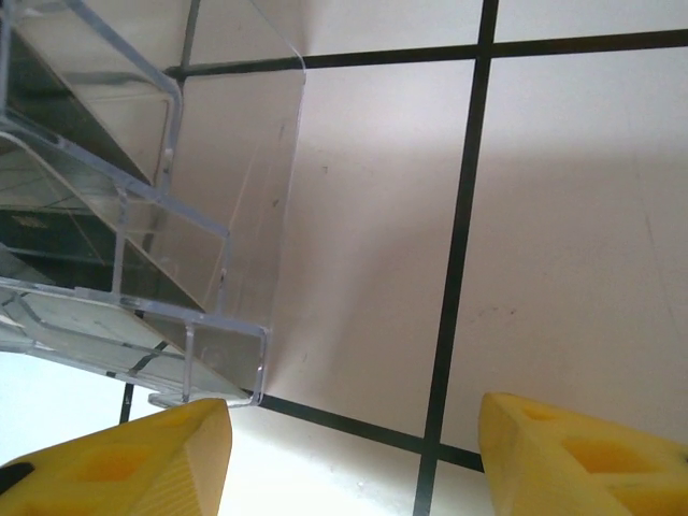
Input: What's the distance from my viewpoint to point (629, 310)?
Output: 9.0 cm
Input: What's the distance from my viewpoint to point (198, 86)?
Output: 14.2 cm
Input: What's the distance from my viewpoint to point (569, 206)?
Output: 9.7 cm
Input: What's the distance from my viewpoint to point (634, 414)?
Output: 8.8 cm
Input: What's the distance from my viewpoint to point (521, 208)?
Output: 10.0 cm
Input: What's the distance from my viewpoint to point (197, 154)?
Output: 13.8 cm
